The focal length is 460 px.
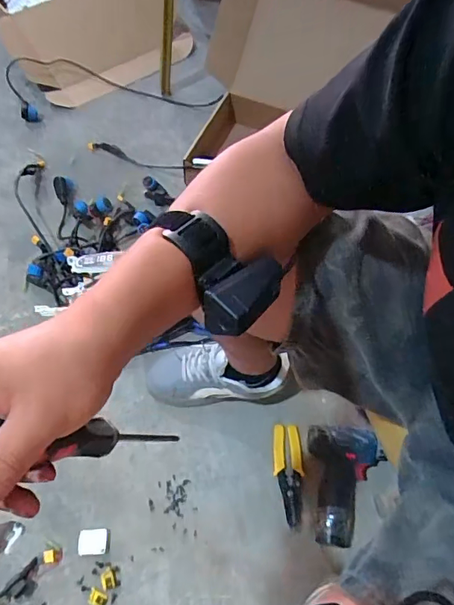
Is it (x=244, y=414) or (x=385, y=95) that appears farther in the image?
(x=244, y=414)

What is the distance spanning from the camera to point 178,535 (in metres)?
0.748

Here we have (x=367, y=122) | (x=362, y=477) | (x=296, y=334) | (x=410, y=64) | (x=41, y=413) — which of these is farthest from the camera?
(x=362, y=477)

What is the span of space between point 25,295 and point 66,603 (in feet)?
1.812

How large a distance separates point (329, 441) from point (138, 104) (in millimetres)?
986

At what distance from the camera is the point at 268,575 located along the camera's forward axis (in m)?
0.706

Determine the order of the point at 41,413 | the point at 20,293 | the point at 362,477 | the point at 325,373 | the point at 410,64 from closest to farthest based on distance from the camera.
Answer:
the point at 41,413 → the point at 410,64 → the point at 325,373 → the point at 362,477 → the point at 20,293

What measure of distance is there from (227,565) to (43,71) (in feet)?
4.258

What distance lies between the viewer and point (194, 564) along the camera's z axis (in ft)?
2.326

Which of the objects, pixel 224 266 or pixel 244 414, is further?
pixel 244 414

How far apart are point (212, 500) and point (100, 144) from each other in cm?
85.6

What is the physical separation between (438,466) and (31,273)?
778 millimetres

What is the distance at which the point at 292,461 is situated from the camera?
0.800 m

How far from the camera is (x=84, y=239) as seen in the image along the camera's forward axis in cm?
99.9

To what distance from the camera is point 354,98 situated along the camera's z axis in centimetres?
30.3

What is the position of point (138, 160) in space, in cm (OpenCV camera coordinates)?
(-21.9, -35.2, 114.6)

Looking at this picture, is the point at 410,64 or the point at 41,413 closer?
the point at 41,413

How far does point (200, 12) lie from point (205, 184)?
1.239 metres

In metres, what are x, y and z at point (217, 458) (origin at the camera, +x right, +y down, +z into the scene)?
(-0.016, 0.275, 0.812)

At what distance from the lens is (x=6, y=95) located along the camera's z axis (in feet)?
4.033

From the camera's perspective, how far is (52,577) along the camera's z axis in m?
0.710

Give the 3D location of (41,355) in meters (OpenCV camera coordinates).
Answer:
(-0.099, 0.028, 0.248)

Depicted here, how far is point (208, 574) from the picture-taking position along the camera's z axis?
702 millimetres
